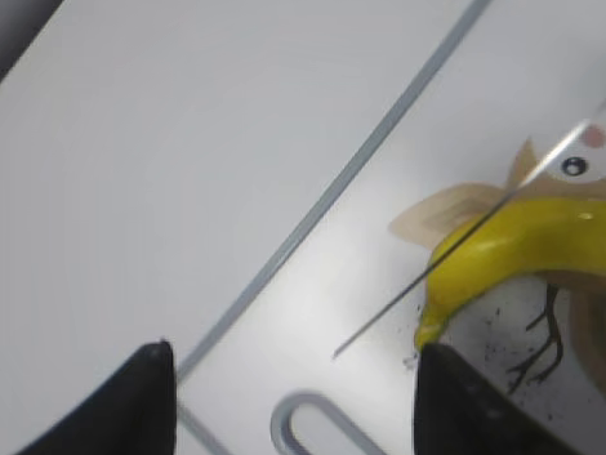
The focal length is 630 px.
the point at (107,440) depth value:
8.2 cm.
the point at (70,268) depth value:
39.2 cm.
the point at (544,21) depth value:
33.0 cm.
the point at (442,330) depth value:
32.9 cm.
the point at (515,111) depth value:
33.0 cm.
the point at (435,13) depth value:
34.5 cm.
